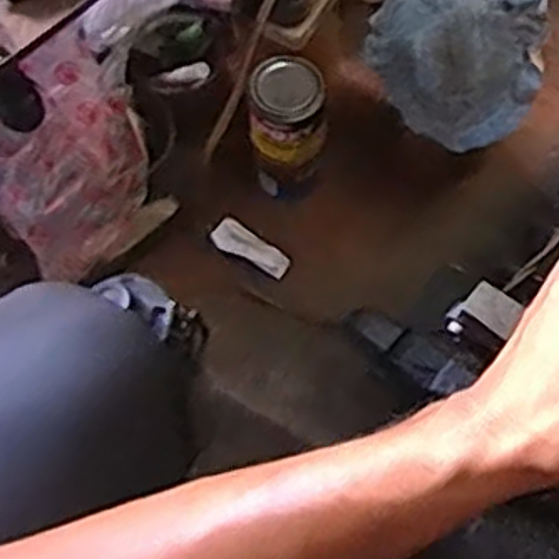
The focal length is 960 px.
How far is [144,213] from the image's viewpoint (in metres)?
0.92

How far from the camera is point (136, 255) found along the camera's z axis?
93.1 cm

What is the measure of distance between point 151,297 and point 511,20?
380 millimetres

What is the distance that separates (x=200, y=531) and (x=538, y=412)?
0.13 metres

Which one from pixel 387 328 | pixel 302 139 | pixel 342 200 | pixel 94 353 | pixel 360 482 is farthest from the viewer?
pixel 342 200

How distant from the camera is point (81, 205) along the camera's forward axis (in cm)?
88.1

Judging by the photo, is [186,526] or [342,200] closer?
[186,526]

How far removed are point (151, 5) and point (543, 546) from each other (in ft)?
2.02

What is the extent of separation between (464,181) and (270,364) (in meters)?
0.28

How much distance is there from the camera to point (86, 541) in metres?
0.39

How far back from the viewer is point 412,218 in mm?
987

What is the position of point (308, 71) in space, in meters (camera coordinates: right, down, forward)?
(0.026, -0.188, 0.858)

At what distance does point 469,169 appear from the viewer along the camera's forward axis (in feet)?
3.29

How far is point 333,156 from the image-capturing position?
1.00 metres

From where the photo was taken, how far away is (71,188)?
34.41 inches

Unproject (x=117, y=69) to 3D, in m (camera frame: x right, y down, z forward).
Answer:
(-0.157, -0.206, 0.947)

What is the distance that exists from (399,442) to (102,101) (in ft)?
1.97

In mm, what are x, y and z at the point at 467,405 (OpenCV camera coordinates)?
(73, 48, 372)

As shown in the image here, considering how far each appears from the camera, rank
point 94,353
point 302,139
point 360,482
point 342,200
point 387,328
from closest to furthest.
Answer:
point 360,482, point 94,353, point 387,328, point 302,139, point 342,200

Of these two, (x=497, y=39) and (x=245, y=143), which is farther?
(x=245, y=143)

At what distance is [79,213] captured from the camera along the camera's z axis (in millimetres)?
883

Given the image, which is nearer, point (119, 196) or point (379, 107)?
point (119, 196)

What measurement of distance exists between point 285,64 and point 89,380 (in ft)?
1.55
